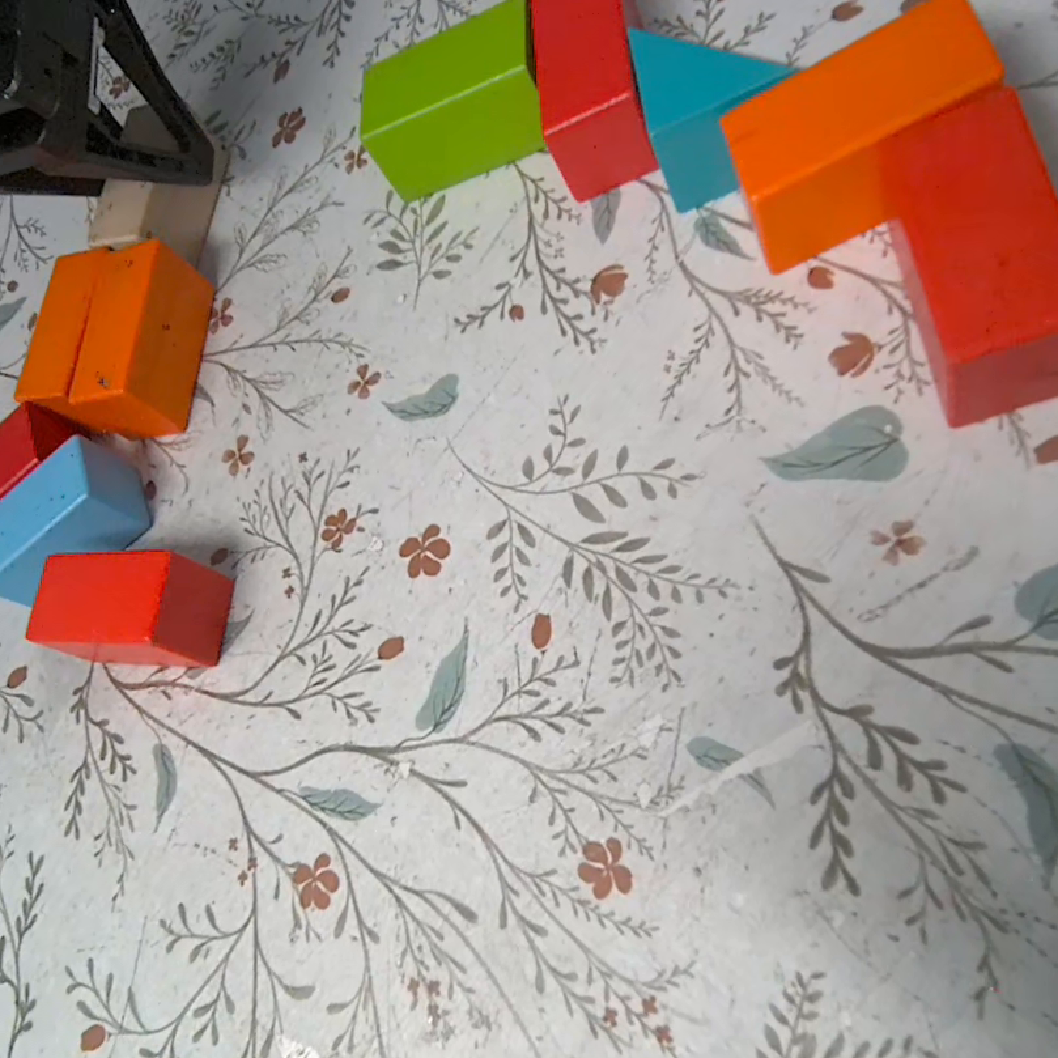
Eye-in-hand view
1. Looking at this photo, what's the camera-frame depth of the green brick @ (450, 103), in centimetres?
27.4 cm
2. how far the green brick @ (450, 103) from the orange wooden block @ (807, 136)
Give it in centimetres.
11.7 cm
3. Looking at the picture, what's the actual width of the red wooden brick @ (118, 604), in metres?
0.033 m
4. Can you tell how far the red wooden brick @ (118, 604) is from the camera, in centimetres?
27.6 cm
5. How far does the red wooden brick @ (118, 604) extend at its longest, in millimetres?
64 mm
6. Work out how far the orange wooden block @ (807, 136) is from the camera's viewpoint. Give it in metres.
0.215 m
